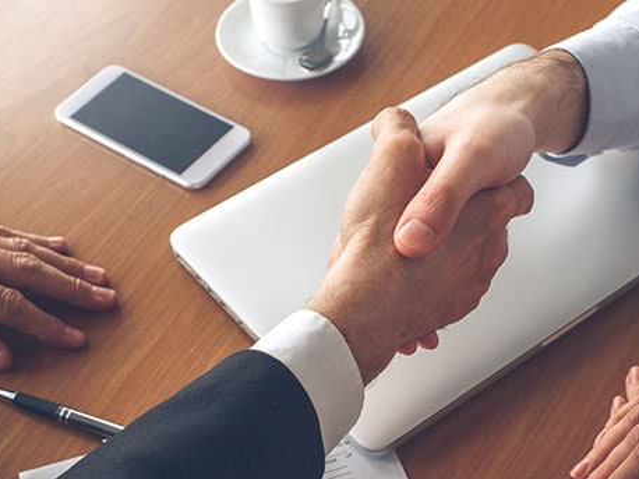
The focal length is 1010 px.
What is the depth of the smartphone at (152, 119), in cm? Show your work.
Opposite edges: (77, 88), (228, 165)
Actual size parallel to the image plane ≈ 18.0 cm
Size in pixels = √((228 - 77)² + (165 - 88)²) = 169 px
Depth = focal length × actual size / size in pixels = 1010 × 18.0 / 169 = 107.6 cm
